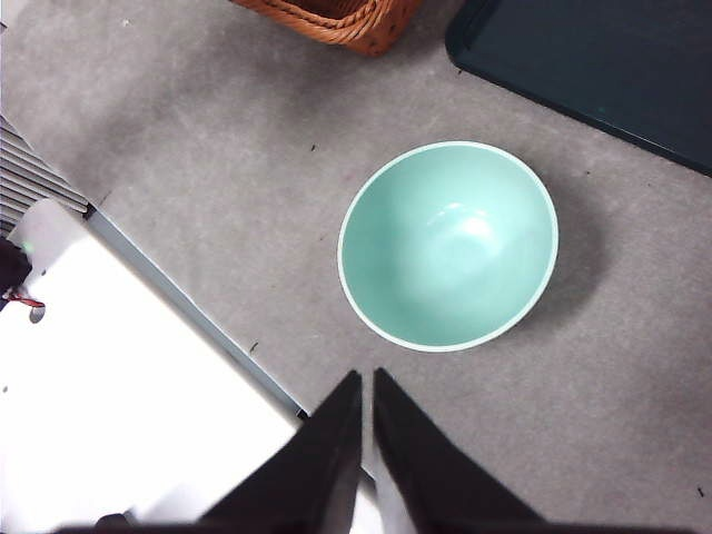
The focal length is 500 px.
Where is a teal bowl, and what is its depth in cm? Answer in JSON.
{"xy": [448, 238], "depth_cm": 31.7}
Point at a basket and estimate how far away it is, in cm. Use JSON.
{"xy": [367, 27], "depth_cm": 32.9}
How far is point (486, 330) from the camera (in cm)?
25.1
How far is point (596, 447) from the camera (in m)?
0.27
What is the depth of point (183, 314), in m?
0.39
